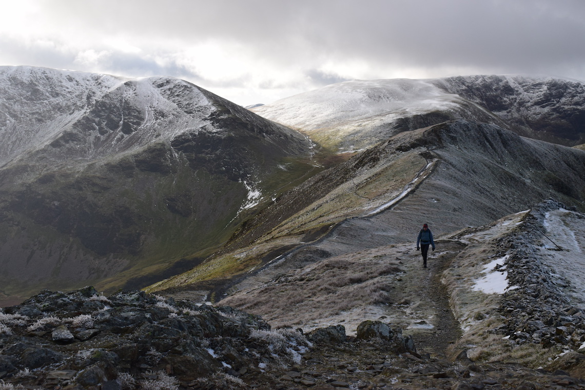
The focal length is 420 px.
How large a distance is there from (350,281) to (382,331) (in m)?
12.0

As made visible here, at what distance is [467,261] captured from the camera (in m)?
25.5

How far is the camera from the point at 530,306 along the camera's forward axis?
15.4 m

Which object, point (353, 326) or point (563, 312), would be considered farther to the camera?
point (353, 326)

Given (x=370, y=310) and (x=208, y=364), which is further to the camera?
(x=370, y=310)

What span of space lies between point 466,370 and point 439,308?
963 centimetres

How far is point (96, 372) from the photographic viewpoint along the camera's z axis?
7914 millimetres

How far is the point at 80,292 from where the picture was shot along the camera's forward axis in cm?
1348

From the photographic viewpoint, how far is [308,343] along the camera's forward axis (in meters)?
13.0

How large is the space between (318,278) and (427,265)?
7.25 metres

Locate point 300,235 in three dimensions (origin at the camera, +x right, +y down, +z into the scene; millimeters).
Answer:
(984, 4739, 48344)

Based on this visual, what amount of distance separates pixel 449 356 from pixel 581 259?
16287 millimetres

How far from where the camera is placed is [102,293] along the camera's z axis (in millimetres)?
13773

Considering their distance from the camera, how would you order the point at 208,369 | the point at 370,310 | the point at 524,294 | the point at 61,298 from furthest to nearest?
the point at 370,310, the point at 524,294, the point at 61,298, the point at 208,369

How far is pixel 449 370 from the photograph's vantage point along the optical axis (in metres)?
10.7

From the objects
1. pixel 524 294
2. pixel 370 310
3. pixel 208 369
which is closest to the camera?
pixel 208 369

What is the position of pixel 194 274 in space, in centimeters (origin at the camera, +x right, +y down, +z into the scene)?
(-1377, 1117, 5862)

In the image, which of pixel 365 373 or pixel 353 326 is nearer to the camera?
pixel 365 373

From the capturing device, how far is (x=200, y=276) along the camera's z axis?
52312 millimetres

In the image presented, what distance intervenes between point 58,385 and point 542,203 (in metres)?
47.2

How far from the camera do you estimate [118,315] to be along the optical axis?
11.3 m

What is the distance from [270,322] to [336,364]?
34.5ft

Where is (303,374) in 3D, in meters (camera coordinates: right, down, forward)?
(0.26, 4.45, 10.32)
